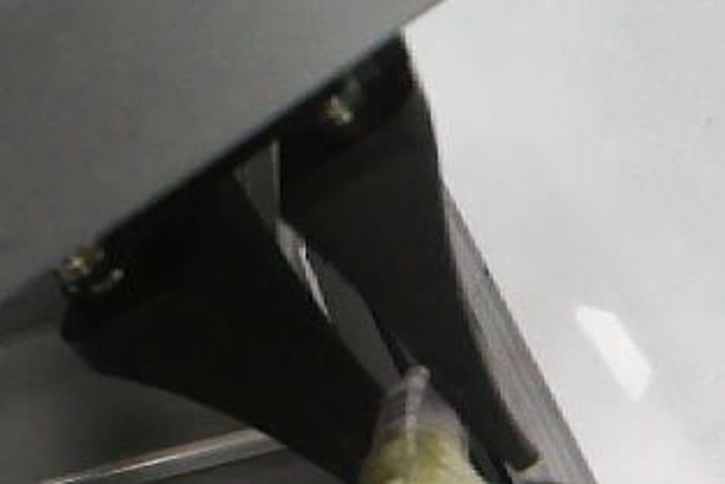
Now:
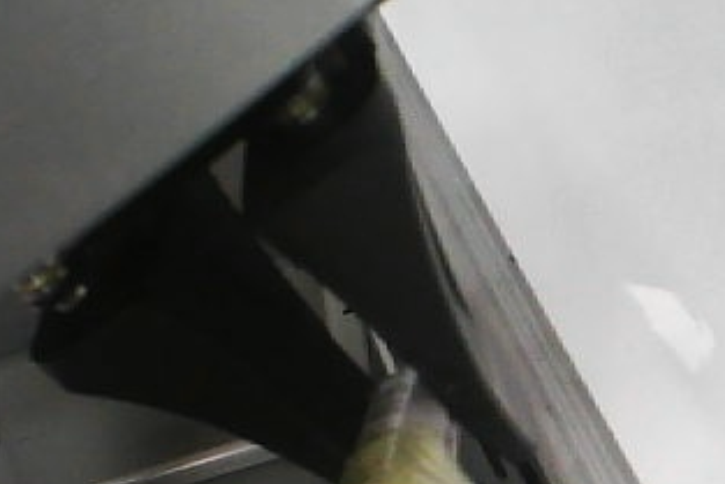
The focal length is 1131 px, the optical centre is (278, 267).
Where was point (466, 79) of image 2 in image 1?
[450, 99]
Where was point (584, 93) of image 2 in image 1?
[562, 119]
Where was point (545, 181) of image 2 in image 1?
[521, 200]
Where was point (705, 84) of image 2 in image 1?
[677, 117]
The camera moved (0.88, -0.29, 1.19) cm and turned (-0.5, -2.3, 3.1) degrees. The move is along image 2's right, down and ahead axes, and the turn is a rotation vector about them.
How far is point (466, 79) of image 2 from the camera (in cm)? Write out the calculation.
Match in image 1: (450, 99)
Lens distortion: small
Corrected for the turn = (450, 99) rotated by (0.5, 2.3, -3.1) degrees = (487, 77)
Disparity in x = 487 − 466 = 21 px
Pixels from centre = 487 − 278 = 209 px
Depth = (focal length × move right − pixels from centre × move ahead) / disparity = (1131 × 0.88 − 209 × 1.19) / 21 = (995.28 − 248.71) / 21 = 746.57 / 21 = 35.6 cm
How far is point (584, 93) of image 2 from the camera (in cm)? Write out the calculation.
Match in image 1: (562, 119)
Lens distortion: small
Corrected for the turn = (562, 119) rotated by (0.5, 2.3, -3.1) degrees = (602, 91)
Disparity in x = 602 − 584 = 18 px
Pixels from centre = 602 − 278 = 324 px
Depth = (focal length × move right − pixels from centre × move ahead) / disparity = (1131 × 0.88 − 324 × 1.19) / 18 = (995.28 − 385.56) / 18 = 609.72 / 18 = 33.9 cm
